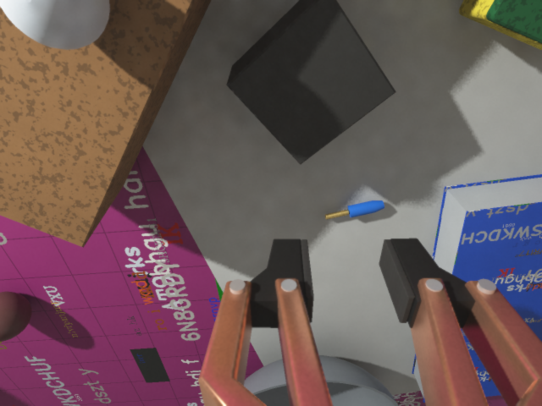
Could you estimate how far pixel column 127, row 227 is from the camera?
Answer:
260 millimetres.
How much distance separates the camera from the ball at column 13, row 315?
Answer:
272 millimetres.
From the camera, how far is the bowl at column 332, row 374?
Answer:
296 millimetres.
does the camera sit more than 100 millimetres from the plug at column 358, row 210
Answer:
Yes.
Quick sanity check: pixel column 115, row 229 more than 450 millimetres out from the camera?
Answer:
No.
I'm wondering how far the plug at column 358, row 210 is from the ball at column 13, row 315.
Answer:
284 millimetres.
